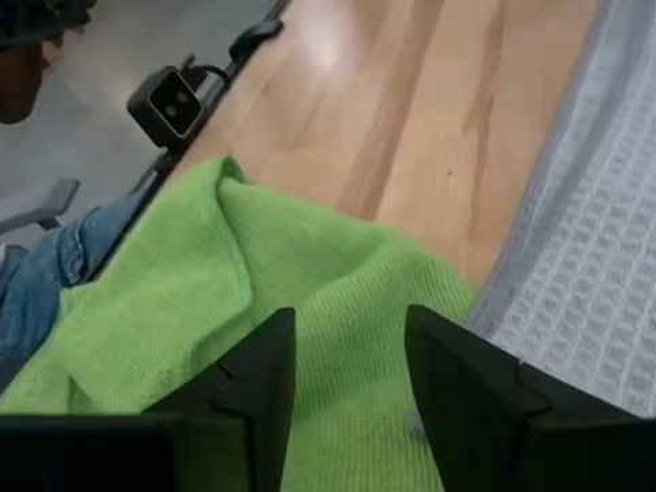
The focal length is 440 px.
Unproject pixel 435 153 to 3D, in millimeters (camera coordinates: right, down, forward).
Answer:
(55, -48, 231)

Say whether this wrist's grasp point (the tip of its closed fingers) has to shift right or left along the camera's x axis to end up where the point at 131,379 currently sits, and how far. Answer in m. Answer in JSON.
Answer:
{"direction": "left", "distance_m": 0.075}

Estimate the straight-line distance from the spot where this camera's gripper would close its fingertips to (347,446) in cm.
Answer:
4.6

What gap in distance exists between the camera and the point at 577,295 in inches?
6.12

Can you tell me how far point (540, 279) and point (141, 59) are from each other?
10.942 feet

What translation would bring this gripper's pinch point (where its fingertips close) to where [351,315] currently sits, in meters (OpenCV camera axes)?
(0.003, 0.006, 0.052)

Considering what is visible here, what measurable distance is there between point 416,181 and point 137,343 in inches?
5.82

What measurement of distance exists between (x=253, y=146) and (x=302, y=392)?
20.5 cm

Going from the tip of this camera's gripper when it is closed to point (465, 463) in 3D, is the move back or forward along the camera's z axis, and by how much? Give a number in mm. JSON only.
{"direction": "back", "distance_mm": 34}

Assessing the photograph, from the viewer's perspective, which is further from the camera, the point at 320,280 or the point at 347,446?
the point at 320,280

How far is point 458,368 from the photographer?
76 mm

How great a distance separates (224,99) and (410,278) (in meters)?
0.287

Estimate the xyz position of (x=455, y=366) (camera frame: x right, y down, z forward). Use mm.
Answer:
(22, 21, 78)

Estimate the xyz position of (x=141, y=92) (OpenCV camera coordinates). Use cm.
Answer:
(-13.9, -11.5, 32.3)

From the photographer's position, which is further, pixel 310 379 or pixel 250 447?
pixel 310 379

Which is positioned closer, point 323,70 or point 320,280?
point 320,280

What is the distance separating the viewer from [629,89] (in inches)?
8.18

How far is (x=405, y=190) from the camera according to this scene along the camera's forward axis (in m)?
0.222

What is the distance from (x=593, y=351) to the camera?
5.59 inches

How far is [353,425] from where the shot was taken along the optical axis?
13.7 centimetres

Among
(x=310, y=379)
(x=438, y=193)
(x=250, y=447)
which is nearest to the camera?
(x=250, y=447)

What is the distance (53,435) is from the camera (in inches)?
1.32

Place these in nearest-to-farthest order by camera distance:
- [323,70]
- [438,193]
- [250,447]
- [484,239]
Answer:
[250,447]
[484,239]
[438,193]
[323,70]

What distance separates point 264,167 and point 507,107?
0.482 ft

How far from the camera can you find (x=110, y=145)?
2.224 meters

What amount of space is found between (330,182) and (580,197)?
4.82 inches

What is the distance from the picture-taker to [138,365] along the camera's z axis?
15.7 cm
